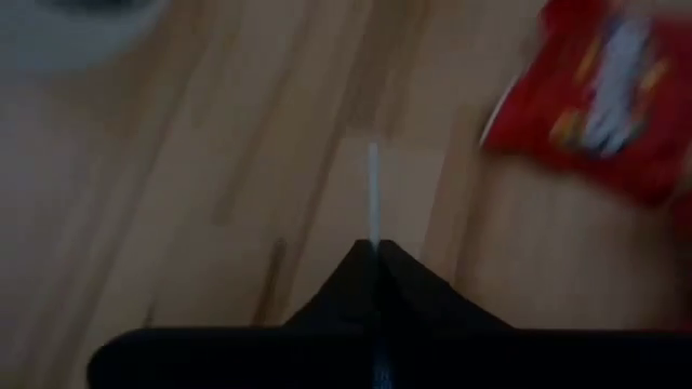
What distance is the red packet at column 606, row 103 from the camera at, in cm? Approx. 12.5 cm.
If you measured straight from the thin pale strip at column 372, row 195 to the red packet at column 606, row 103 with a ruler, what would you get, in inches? Approx. 3.6 in.
